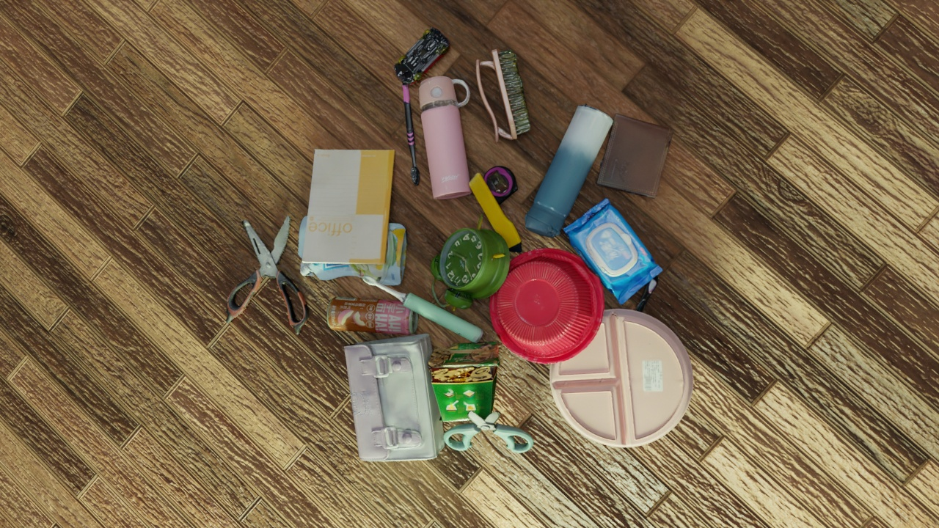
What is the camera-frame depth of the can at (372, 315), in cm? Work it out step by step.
Edges: (327, 313), (418, 319)
Actual size parallel to the image plane ≈ 15.4 cm
Size in the image = √((418 − 327)² + (319 − 313)²) = 91 px
Focal length ≈ 670 px
Depth = focal length × actual size / size in the image = 670 × 15.4 / 91 = 113.4 cm
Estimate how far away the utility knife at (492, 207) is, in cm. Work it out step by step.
Edges: (472, 178), (520, 252)
Actual size parallel to the image plane ≈ 14.6 cm
Size in the image = √((520 − 472)² + (252 − 178)²) = 88 px
Depth = focal length × actual size / size in the image = 670 × 14.6 / 88 = 111.2 cm
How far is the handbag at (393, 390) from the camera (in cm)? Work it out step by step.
Edges: (387, 339), (402, 461)
Actual size parallel to the image plane ≈ 20.4 cm
Size in the image = √((402 − 387)² + (461 − 339)²) = 123 px
Depth = focal length × actual size / size in the image = 670 × 20.4 / 123 = 111.1 cm
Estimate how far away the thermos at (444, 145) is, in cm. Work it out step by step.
Edges: (443, 76), (445, 199)
Actual size parallel to the image plane ≈ 20.7 cm
Size in the image = √((445 − 443)² + (199 − 76)²) = 123 px
Depth = focal length × actual size / size in the image = 670 × 20.7 / 123 = 112.8 cm
